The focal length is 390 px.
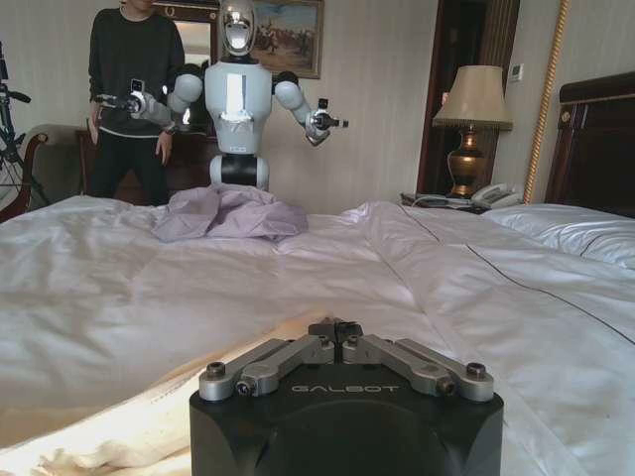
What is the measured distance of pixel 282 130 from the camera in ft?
11.097

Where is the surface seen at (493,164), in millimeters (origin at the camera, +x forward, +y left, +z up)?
(2389, -1115, 475)

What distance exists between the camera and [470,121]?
2.075 metres

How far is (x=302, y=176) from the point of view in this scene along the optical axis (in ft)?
11.490

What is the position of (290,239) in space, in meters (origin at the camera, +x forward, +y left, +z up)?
(1.122, 0.066, 0.004)

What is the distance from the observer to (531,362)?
1.473 ft

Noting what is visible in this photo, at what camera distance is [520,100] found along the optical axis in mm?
2150

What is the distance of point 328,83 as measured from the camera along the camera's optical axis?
332.2cm

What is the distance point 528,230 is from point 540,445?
3.954 feet

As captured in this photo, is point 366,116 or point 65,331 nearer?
point 65,331

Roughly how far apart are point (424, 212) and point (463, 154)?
1.058 metres

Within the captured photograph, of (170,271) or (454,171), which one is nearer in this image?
(170,271)

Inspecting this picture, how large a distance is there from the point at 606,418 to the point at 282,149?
3264mm

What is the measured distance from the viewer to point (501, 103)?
2.093m

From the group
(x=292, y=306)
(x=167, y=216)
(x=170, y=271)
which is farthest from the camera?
(x=167, y=216)

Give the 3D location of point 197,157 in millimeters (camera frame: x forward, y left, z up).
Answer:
(2892, 857, 624)

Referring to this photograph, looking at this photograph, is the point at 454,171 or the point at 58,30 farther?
the point at 58,30

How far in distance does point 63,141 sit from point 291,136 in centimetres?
172.6

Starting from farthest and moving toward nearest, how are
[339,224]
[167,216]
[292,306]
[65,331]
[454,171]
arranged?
1. [454,171]
2. [339,224]
3. [167,216]
4. [292,306]
5. [65,331]

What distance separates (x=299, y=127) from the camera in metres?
3.395

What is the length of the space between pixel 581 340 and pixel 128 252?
0.886 m

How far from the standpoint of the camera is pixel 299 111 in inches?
70.42

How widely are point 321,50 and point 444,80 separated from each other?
1.072 meters
